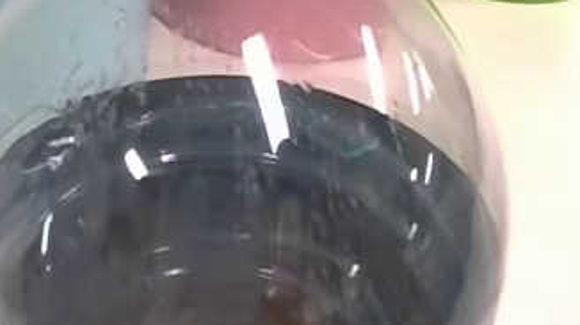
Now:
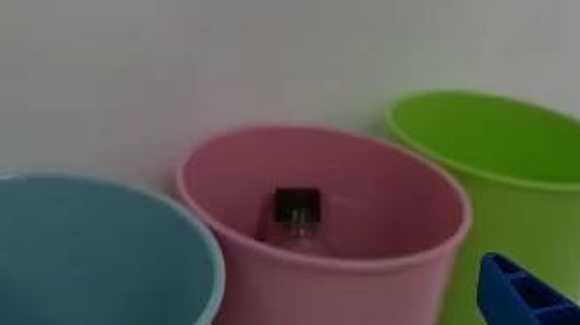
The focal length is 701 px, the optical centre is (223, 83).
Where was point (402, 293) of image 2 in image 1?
out of view
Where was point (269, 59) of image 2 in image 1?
out of view
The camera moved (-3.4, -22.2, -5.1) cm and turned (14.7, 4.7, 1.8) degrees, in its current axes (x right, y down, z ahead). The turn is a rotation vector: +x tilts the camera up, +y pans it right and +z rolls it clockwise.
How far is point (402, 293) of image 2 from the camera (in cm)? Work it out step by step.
In image 1: out of view, so can't triangulate
Depth by eye: about 34.9 cm
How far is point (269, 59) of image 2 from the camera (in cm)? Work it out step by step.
In image 1: out of view, so can't triangulate
Depth by eye: about 46.3 cm
